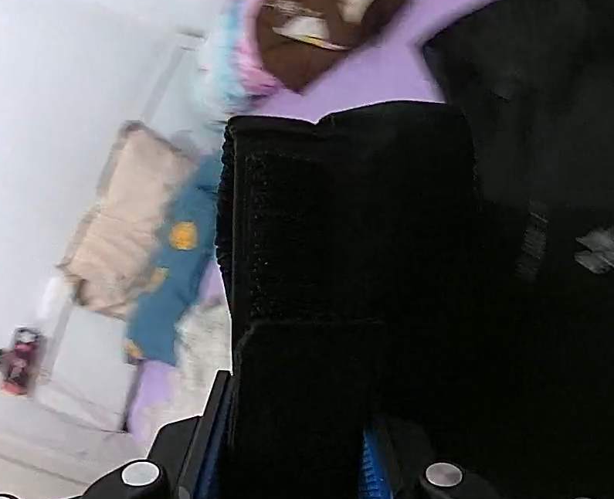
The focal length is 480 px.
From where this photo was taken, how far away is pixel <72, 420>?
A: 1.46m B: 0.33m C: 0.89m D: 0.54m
A
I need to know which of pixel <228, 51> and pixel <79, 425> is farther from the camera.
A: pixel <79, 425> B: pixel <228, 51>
A
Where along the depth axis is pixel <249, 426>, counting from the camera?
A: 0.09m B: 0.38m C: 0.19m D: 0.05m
A
